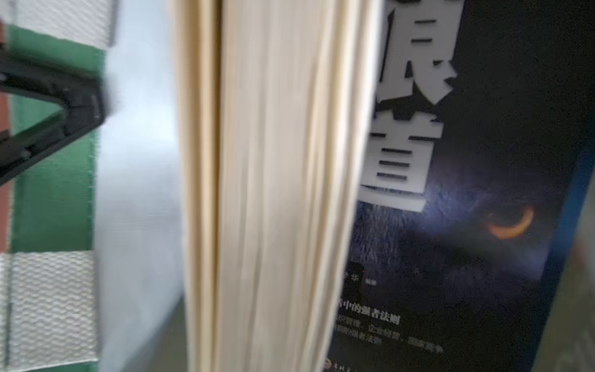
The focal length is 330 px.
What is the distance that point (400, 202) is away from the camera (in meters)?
0.18

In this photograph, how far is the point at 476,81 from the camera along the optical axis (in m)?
0.17

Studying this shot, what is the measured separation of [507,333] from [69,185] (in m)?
0.21

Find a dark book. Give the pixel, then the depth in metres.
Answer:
(473, 187), 0.170 metres

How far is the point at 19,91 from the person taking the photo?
0.362 feet

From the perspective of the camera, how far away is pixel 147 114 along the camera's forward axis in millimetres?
140

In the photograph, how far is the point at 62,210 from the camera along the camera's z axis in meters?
0.13

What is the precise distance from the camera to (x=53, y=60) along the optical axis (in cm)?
12.0

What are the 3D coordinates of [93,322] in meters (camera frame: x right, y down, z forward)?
(-0.091, 0.056, 0.131)

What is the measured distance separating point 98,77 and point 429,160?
0.15 m

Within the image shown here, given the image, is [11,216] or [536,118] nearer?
[11,216]

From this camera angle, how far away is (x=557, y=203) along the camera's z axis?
0.17m

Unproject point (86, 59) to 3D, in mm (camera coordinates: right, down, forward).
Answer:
(-84, -47, 127)

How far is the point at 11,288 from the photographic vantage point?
11.4 centimetres

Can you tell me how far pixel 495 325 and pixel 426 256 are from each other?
4.2 cm

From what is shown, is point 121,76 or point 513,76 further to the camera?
point 513,76

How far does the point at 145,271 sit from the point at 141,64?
85 mm
